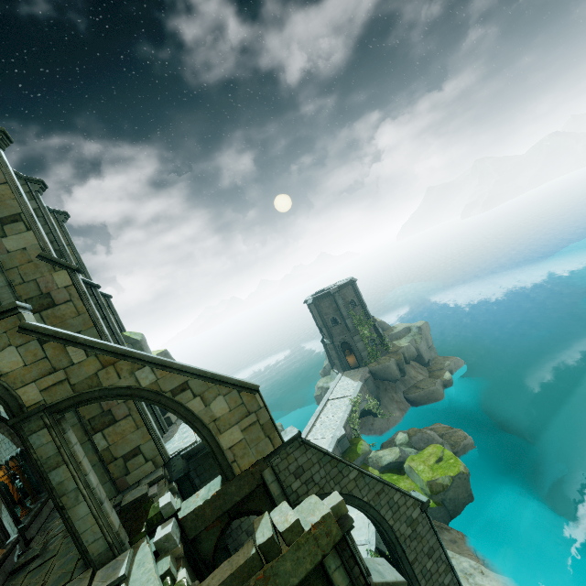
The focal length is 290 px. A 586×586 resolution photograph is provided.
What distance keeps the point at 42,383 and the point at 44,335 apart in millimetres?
1317

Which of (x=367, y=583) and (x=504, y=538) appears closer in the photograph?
(x=367, y=583)

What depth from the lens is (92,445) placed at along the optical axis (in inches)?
463

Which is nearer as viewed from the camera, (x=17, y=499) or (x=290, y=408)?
(x=17, y=499)

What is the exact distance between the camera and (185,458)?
1312 cm

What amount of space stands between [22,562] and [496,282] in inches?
3760

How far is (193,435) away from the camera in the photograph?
14.5 metres

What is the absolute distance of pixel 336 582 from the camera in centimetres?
661

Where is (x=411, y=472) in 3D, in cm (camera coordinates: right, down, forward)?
(802, 1218, 1983)

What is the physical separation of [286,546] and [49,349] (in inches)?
317

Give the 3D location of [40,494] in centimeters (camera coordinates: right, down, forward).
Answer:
(-1175, 940, 1365)

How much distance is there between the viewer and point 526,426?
32.2 m

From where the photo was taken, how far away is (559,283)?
181 ft

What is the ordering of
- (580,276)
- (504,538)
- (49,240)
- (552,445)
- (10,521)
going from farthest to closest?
(580,276) > (552,445) > (504,538) > (49,240) > (10,521)

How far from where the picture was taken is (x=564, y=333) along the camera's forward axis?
3988 cm

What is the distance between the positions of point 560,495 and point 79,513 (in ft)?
102

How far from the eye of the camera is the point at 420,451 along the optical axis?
2133cm

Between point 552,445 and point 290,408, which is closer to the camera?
point 552,445

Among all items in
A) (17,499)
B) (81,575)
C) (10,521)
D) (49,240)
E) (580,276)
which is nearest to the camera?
(81,575)

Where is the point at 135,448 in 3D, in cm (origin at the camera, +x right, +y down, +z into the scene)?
(-665, 653, 1234)

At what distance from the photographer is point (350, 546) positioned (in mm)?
6898

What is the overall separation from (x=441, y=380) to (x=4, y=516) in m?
34.5

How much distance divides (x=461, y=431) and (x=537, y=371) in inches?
920
